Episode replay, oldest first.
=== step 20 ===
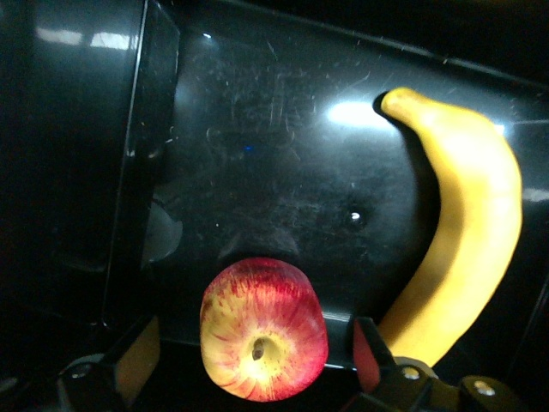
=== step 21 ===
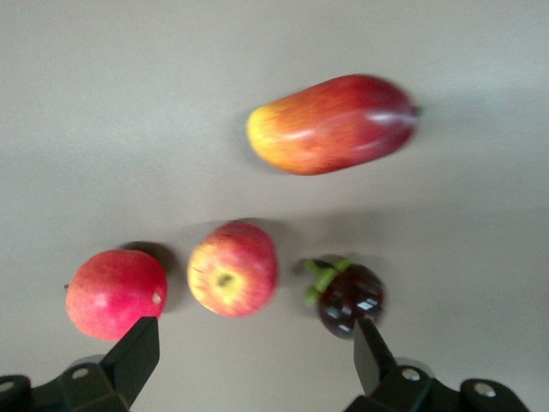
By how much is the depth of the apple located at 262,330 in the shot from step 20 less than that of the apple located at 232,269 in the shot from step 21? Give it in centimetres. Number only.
9
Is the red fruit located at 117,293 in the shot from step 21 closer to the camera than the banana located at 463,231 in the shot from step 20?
No
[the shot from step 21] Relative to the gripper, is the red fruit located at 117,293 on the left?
Yes
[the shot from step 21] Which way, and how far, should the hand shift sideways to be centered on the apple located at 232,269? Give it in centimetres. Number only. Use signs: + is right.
-2
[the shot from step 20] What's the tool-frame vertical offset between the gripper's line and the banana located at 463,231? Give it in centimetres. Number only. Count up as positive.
5
